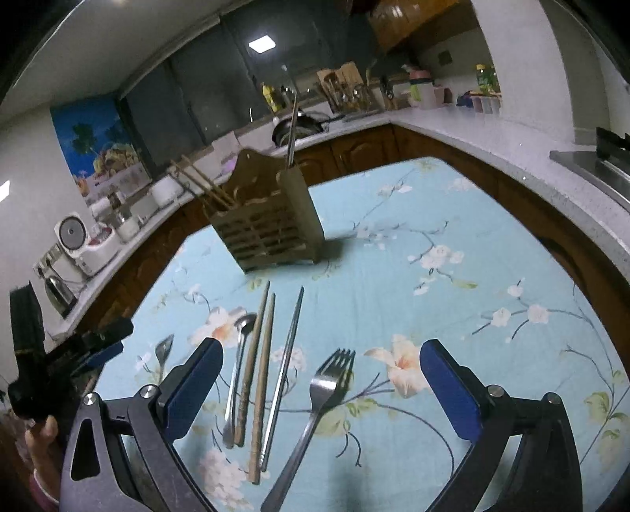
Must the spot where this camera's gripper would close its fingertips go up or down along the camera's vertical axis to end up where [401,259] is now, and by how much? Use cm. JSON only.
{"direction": "up", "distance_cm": 4.8}

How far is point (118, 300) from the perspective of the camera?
0.85 meters

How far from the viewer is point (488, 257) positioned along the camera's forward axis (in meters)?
0.22

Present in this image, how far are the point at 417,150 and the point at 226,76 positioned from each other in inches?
70.39

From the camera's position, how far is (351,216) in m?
0.41

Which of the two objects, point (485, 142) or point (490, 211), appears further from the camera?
point (485, 142)

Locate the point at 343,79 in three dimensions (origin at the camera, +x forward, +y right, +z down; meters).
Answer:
(1.205, 0.163, -1.234)

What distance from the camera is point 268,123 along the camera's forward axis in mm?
1666

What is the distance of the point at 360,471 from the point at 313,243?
0.28 meters

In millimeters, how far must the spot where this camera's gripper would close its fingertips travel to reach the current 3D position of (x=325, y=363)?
94

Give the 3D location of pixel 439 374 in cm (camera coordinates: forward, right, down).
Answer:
(8.5, 5.1, 4.4)

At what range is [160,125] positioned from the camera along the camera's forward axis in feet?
5.20

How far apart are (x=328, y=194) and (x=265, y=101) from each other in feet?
5.78

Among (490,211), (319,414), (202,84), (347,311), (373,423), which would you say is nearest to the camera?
(373,423)

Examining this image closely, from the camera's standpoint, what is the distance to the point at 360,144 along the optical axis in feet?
3.66

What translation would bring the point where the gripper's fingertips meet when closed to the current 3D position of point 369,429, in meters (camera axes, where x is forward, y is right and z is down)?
(0.019, 0.036, 0.082)

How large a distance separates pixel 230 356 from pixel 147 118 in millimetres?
2464

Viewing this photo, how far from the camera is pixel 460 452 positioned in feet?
0.35

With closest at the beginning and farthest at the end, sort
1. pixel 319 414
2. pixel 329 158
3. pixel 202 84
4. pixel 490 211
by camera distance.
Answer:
1. pixel 319 414
2. pixel 490 211
3. pixel 329 158
4. pixel 202 84

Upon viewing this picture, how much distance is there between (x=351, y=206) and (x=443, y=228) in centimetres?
18.6

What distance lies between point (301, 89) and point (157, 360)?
6.878ft

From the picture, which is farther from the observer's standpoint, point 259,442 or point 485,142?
point 485,142

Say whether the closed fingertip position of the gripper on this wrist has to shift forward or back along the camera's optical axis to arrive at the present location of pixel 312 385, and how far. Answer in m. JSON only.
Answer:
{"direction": "forward", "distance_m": 0.066}

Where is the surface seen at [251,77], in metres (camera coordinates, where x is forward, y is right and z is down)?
(1.503, -0.569, -1.617)

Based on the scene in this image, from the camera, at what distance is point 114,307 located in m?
0.81

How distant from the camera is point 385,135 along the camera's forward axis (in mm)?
1071

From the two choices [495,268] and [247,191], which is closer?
[495,268]
